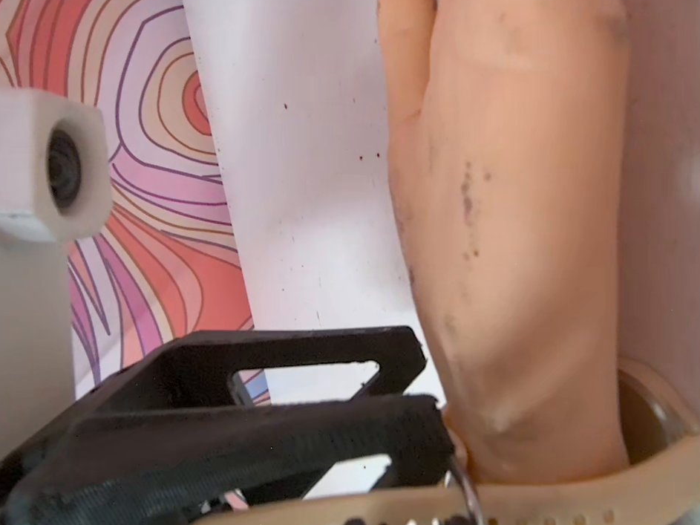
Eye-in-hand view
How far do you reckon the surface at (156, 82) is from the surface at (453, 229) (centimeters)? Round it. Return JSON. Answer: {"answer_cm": 72}
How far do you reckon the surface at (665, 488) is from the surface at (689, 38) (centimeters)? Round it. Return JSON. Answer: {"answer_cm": 8}
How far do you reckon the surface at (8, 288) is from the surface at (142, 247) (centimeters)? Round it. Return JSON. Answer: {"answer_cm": 60}
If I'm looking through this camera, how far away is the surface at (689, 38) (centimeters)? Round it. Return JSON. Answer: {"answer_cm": 9}
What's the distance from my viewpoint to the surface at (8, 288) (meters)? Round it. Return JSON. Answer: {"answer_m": 0.13}
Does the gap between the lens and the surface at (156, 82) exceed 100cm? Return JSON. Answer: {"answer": false}
